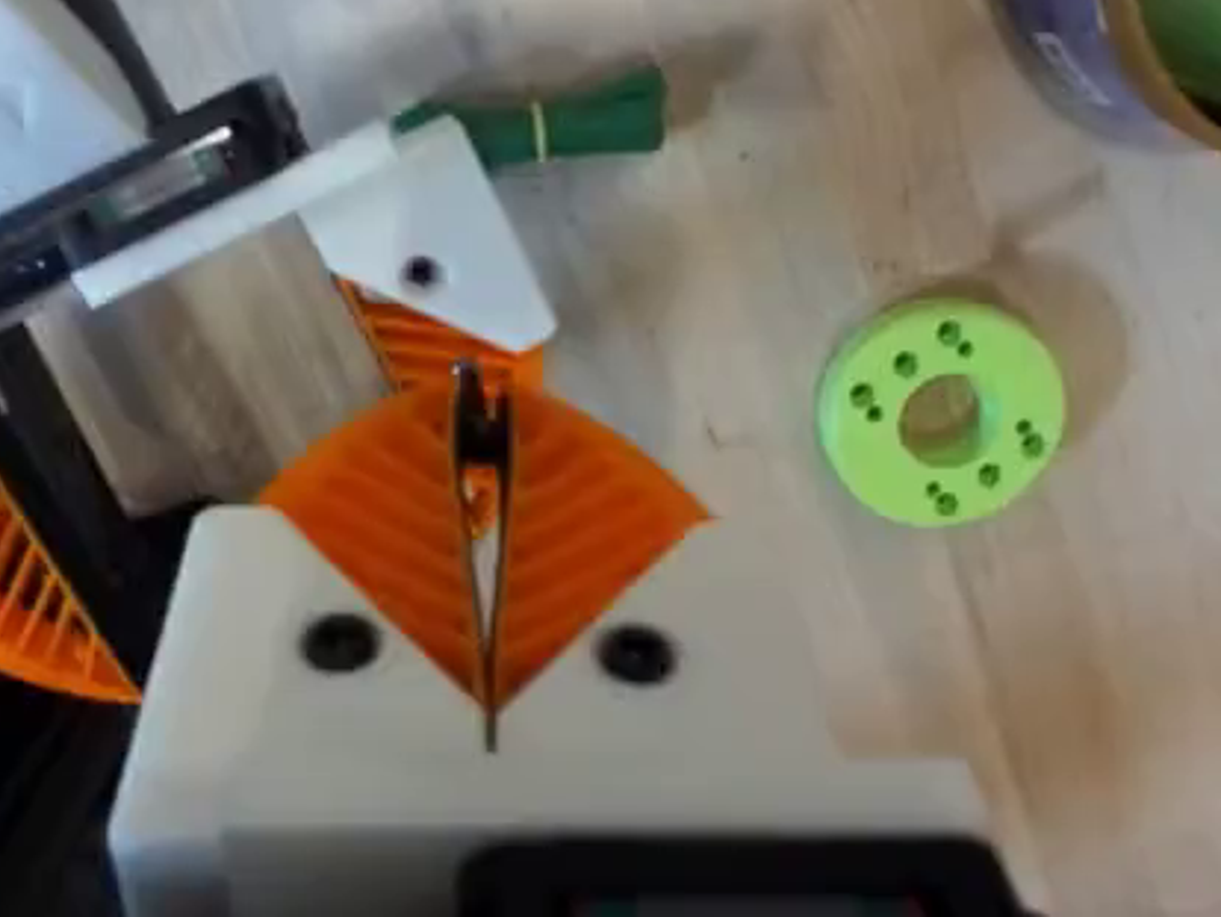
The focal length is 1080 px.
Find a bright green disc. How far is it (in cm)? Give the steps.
Location: (939, 408)
Opposite edges: (856, 496), (1024, 327)
Size in pixels = sqrt((1024 - 856)^2 + (496 - 327)^2) = 238 px
True size: about 8.6 cm
Distance from the camera = focal length * true size / size in pixels = 1080 * 8.6 / 238 = 39.0 cm
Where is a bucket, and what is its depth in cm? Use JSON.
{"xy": [1066, 33], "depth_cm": 32.8}
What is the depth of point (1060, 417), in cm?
40.2
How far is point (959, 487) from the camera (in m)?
0.41
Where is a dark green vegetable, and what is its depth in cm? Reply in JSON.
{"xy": [570, 122], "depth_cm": 37.4}
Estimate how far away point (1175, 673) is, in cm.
45.4
